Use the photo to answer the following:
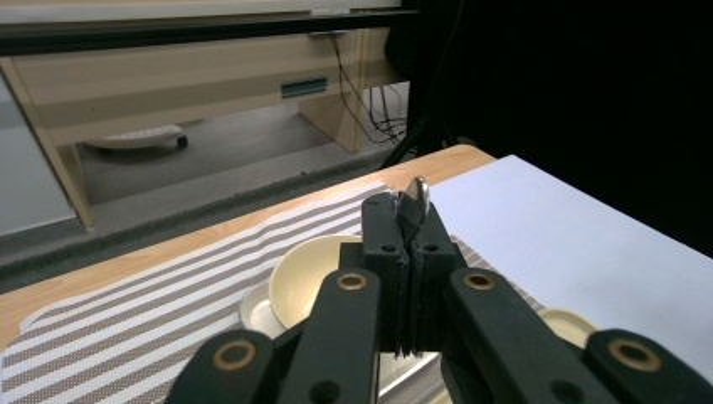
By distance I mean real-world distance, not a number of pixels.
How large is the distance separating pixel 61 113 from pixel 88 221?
1.219 ft

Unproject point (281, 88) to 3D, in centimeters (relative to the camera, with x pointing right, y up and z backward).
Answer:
(-30.3, 45.5, -145.9)

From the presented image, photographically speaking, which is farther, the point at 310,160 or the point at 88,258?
the point at 310,160

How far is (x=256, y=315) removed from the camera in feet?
1.15

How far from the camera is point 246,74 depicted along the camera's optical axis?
1349 millimetres

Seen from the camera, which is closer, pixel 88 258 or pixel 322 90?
pixel 88 258

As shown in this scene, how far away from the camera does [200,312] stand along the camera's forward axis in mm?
349

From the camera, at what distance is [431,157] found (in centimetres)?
65.7

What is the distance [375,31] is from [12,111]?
4.184 ft

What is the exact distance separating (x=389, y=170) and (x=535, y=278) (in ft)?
0.92

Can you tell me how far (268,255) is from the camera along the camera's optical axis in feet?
1.36

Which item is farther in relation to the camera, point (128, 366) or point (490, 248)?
point (490, 248)

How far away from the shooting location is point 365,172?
1713 mm

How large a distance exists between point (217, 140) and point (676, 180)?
5.850ft

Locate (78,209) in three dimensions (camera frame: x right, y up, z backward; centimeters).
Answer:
(-93.9, -2.5, -121.7)

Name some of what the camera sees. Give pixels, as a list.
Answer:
- spoon [414, 201]
- bowl [315, 273]

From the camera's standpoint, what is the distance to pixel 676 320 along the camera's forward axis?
0.38m

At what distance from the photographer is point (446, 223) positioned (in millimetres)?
486
